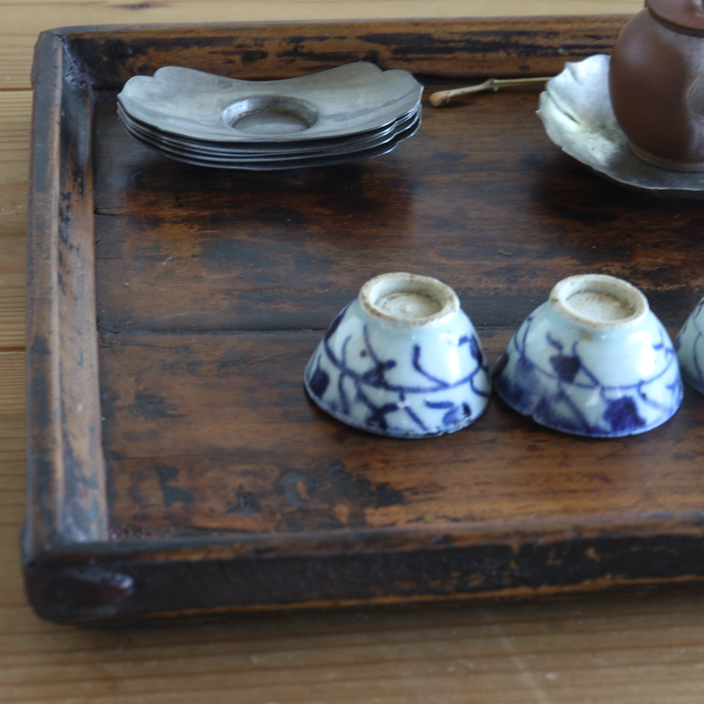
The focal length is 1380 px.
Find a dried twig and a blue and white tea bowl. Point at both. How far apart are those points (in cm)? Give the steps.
Dried twig: at (481, 87), depth ≈ 60.3 cm
Blue and white tea bowl: at (592, 362), depth ≈ 40.4 cm
Gap across the image ≈ 12.0 cm
Depth gap = 60.3 − 40.4 = 19.9 cm
Total distance = √(gap across the image² + depth gap²) = √(12.0² + 19.9²) = 23.2 cm
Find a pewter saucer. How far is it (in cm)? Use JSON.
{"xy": [272, 103], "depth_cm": 58.1}
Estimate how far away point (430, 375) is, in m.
0.41
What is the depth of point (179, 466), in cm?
39.7
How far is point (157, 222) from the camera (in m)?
0.51
